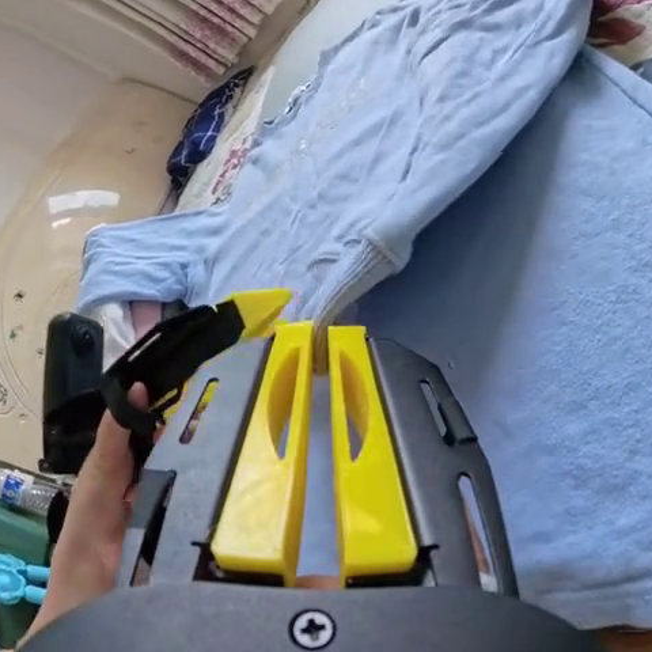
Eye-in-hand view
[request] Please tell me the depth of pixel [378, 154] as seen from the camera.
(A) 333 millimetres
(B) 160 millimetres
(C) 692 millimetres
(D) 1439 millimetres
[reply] A
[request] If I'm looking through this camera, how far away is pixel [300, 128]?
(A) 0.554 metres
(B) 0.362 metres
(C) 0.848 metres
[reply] A
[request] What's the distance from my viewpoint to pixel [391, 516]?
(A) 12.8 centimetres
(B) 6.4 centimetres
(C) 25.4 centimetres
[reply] B
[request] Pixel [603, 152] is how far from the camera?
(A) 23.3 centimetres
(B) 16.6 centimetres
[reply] B
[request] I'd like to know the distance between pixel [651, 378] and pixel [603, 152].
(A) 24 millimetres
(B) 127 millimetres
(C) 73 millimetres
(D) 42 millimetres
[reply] B
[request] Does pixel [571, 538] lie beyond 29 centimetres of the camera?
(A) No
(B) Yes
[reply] A
